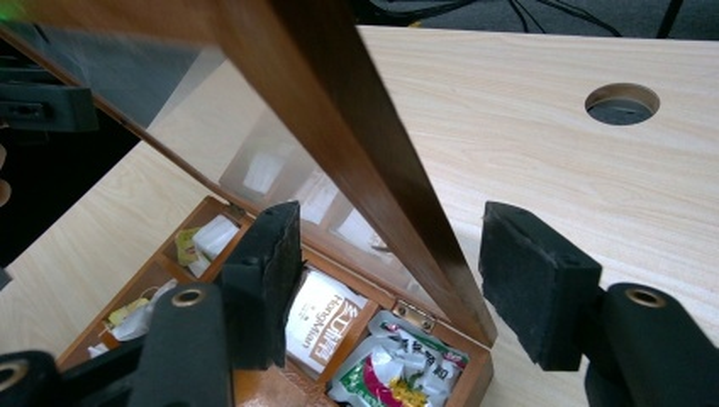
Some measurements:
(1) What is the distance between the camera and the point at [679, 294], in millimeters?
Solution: That's 209mm.
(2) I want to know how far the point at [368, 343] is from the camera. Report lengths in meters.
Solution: It's 0.209m away.
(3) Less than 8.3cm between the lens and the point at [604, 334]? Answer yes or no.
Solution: yes
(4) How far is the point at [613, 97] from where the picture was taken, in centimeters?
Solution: I'd say 30.6cm.
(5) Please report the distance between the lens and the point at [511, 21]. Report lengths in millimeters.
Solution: The camera is 1377mm from the point at [511, 21].
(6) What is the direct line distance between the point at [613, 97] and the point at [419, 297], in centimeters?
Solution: Estimated: 25.9cm.
